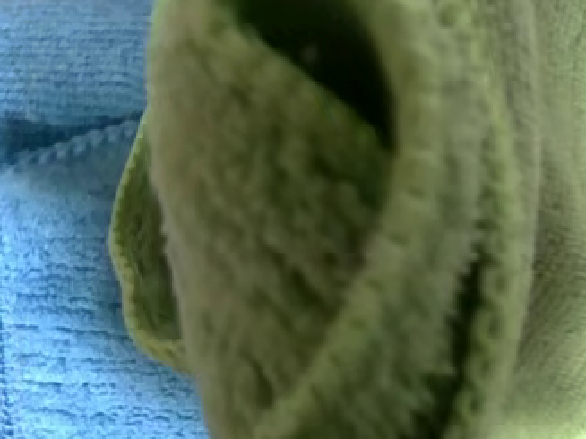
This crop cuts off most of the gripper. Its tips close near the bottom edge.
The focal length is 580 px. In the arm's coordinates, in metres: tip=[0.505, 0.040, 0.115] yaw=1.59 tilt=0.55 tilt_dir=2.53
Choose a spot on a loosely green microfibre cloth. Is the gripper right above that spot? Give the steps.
Loosely green microfibre cloth: at (452, 330)
Going straight down, the gripper lands at: (202, 317)
Error right in the picture ≈ 0.005 m
Error up in the picture ≈ 0.023 m (as if seen from straight overhead; perspective puts the point's pixel below the landing spot)
Picture right, in the arm's axes = (cos(yaw), sin(yaw)) = (cos(1.59), sin(1.59)) = (-0.019, 1.000)
Picture up, in the arm's axes = (-sin(yaw), cos(yaw)) = (-1.000, -0.019)
Move = error right × picture right + error up × picture up = 0.005 × (-0.019, 1.000) + 0.023 × (-1.000, -0.019) = (-0.023, 0.005) m
New position = tip + move = (0.505, 0.040) + (-0.023, 0.005) = (0.482, 0.045) m
Distance to move = √((-0.023)² + 0.005²) = 0.024 m
Lined up (within 0.02 m)? 0.024 ≥ 0.02, so no
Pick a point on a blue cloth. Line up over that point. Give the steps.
Blue cloth: at (18, 106)
Going straight down, the gripper lands at: (202, 317)
Error right in the picture ≈ -0.049 m
Error up in the picture ≈ 0.058 m
Picture right, in the arm's axes = (cos(yaw), sin(yaw)) = (cos(1.59), sin(1.59)) = (-0.019, 1.000)
Picture up, in the arm's axes = (-sin(yaw), cos(yaw)) = (-1.000, -0.019)
Move = error right × picture right + error up × picture up = -0.049 × (-0.019, 1.000) + 0.058 × (-1.000, -0.019) = (-0.057, -0.050) m
New position = tip + move = (0.505, 0.040) + (-0.057, -0.050) = (0.448, -0.010) m
Distance to move = √((-0.057)² + (-0.050)²) = 0.076 m
Lined up before the move (within 0.02 m)? 0.076 ≥ 0.02, so no
